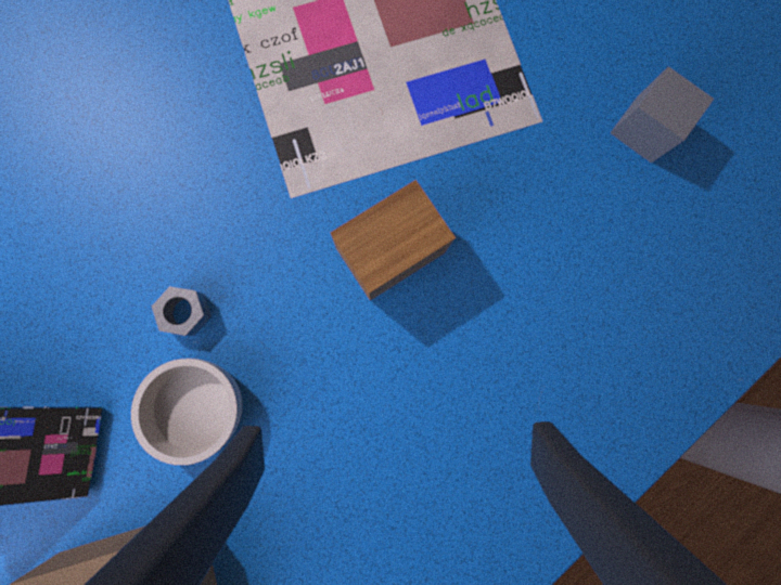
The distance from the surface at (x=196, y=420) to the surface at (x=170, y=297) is 4 in.
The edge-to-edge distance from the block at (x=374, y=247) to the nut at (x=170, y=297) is 4 in.
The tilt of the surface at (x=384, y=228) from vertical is 90°.
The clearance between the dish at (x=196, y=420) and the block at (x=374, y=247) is 4 in.
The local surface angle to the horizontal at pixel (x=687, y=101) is 0°.
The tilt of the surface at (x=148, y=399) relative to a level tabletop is 85°.
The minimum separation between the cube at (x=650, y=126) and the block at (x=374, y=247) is 7 in.
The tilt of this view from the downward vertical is 7°.
